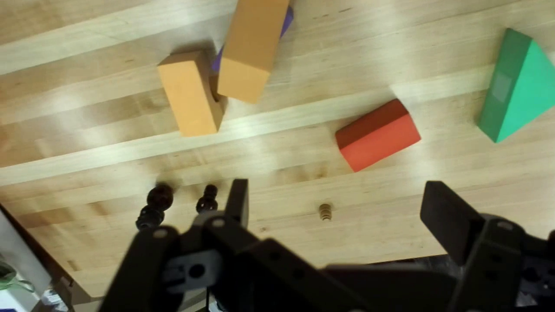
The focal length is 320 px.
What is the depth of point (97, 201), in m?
0.44
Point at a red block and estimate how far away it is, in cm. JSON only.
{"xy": [378, 136], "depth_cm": 31.7}
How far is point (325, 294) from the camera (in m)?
0.07
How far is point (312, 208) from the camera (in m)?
0.43
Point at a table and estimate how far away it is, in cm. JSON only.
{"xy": [87, 121], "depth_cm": 36.4}
